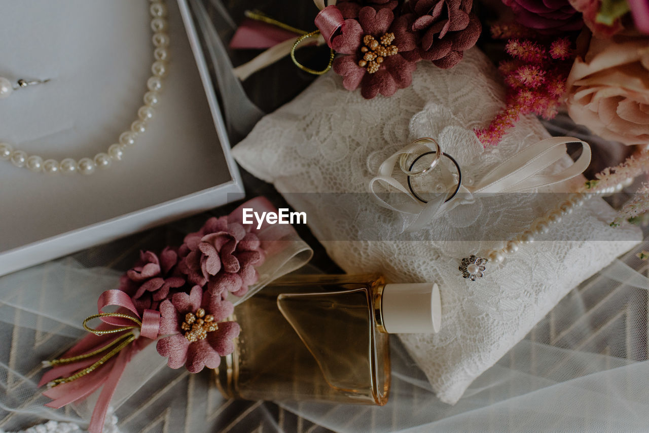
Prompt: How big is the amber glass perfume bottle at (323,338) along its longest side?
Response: Approximately 0.102 metres.

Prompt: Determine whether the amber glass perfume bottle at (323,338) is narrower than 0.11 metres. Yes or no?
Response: Yes.

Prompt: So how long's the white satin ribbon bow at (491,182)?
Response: Approximately 0.083 metres.

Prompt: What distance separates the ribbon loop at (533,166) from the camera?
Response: Approximately 0.191 metres.

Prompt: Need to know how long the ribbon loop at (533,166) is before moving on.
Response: Approximately 0.048 metres.

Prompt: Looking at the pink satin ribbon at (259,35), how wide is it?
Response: Approximately 0.014 metres.

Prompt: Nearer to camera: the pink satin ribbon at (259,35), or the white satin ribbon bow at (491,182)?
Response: The white satin ribbon bow.

